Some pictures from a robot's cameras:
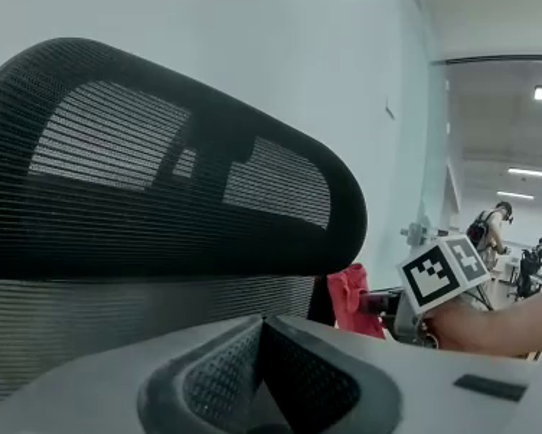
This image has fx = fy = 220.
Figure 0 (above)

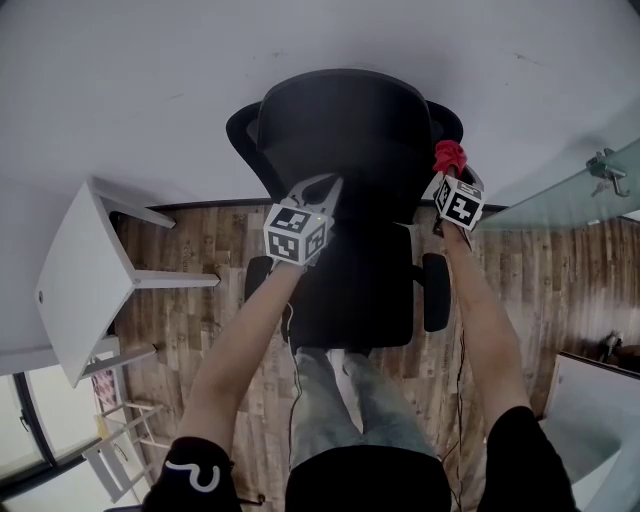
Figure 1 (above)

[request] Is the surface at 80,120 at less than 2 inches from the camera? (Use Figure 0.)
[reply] No.
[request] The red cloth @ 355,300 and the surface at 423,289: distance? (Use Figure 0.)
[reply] 5.0 inches.
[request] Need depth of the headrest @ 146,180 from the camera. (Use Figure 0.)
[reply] 5.5 inches.
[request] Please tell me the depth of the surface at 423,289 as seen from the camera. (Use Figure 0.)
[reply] 8.2 inches.
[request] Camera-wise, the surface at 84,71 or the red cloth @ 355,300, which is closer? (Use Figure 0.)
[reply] The surface at 84,71.
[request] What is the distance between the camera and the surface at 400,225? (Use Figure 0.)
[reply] 34.3 inches.
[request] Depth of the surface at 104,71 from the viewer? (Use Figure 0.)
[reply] 4.0 inches.
